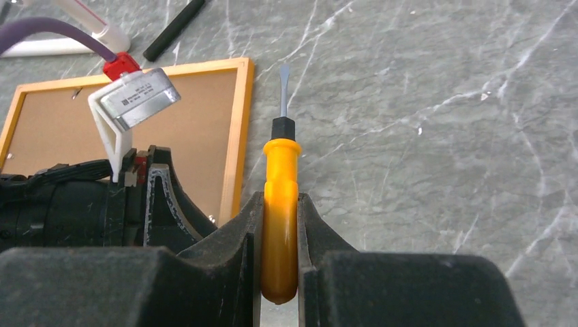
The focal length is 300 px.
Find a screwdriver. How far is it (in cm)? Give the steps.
Location: (281, 149)
Endpoints: (265, 184), (297, 184)
Size in the image = 297 - 265 = 32 px
Physical size ≈ 1.5 cm
Distance = focal length * physical size / size in the image = 300 * 1.5 / 32 = 14.1 cm
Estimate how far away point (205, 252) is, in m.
0.075
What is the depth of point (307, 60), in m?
0.379
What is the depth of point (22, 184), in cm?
17.8
